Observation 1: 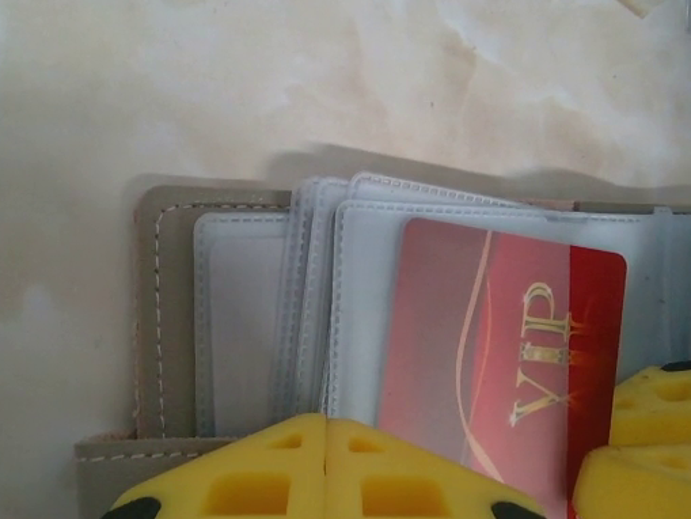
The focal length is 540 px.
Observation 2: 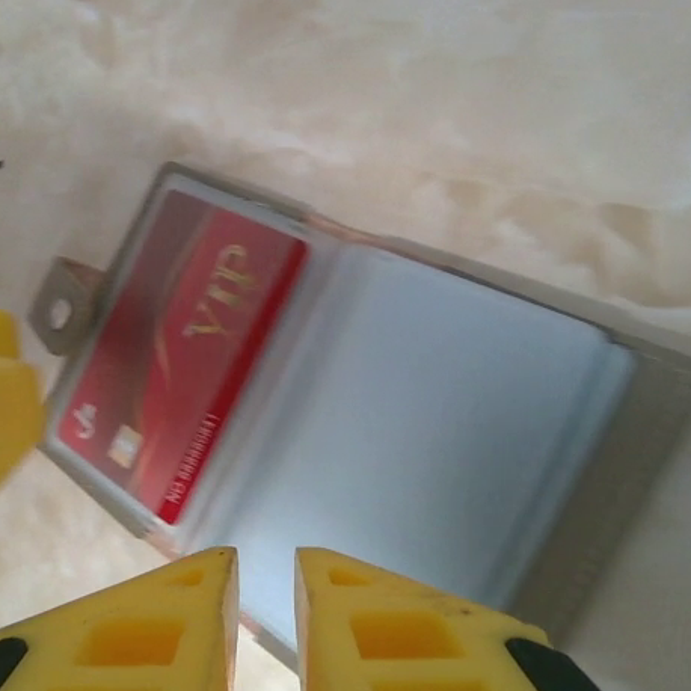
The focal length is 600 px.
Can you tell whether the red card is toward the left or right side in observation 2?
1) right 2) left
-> 2
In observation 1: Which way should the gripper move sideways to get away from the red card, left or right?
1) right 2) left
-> 2
